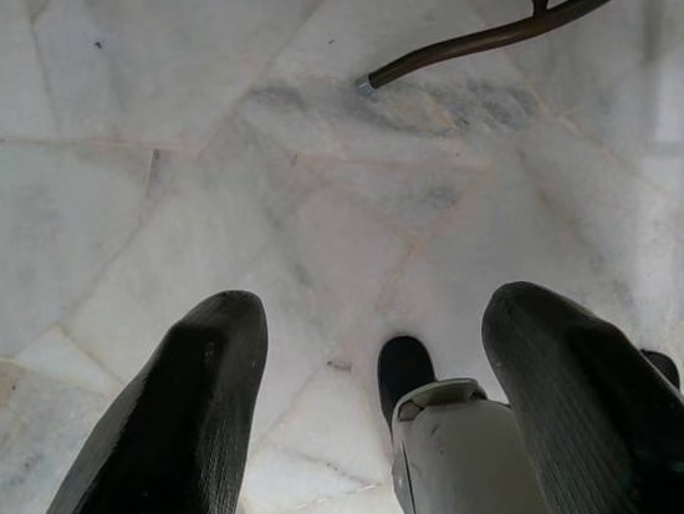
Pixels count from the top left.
Prompt: Estimate the distance between the camera and pixel (568, 179).
A: 66.9 centimetres
B: 24.0 centimetres
C: 40.1 centimetres
D: 14.4 centimetres
Response: A

Prompt: Give me the range from the camera to pixel (228, 253).
A: 22.1 centimetres
B: 12.4 centimetres
C: 39.2 centimetres
D: 69.5 centimetres
Response: D

Prompt: camera to pixel (213, 396) distance pls
A: 6.5 centimetres
B: 3.2 centimetres
Response: A

